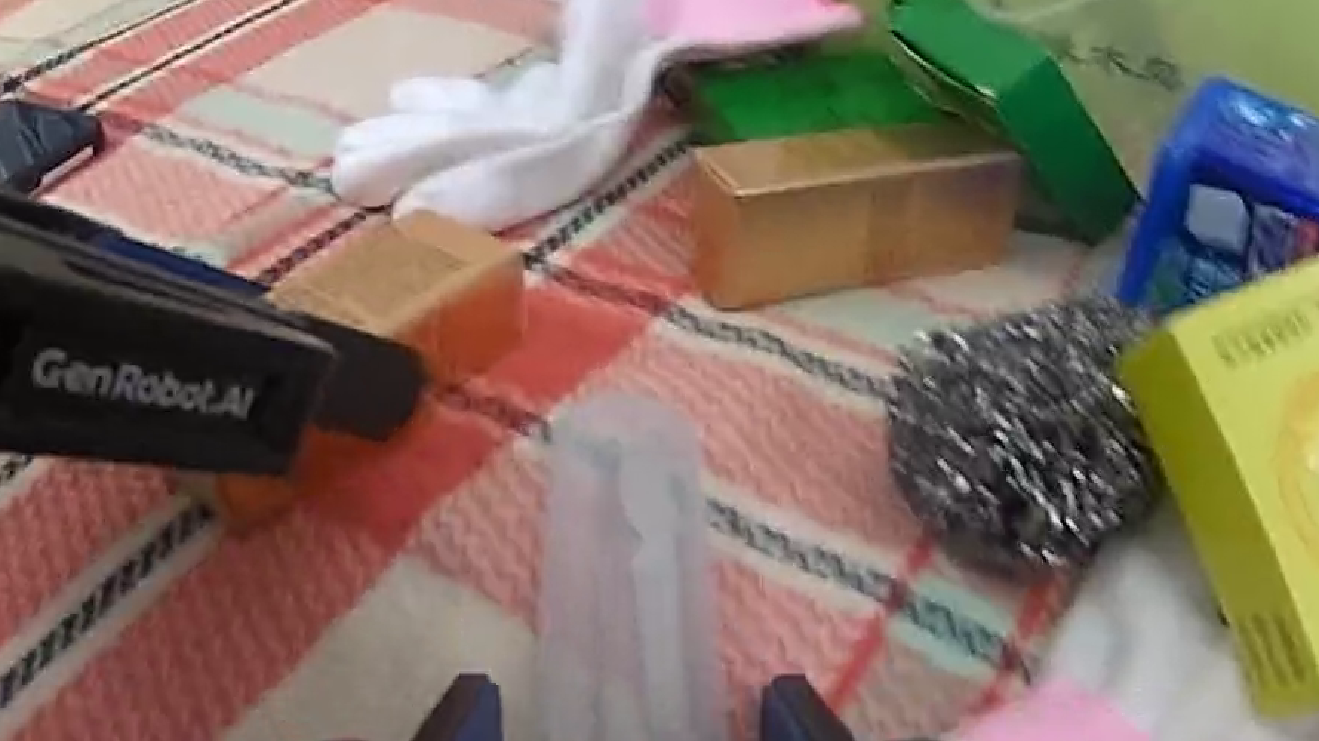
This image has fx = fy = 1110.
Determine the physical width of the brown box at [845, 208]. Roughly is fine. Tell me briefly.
About 0.04 m, judging by the image.
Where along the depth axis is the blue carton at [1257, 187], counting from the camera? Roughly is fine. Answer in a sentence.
I'd estimate 0.20 m.
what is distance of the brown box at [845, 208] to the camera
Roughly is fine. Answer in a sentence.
It's roughly 0.24 m from the lens.
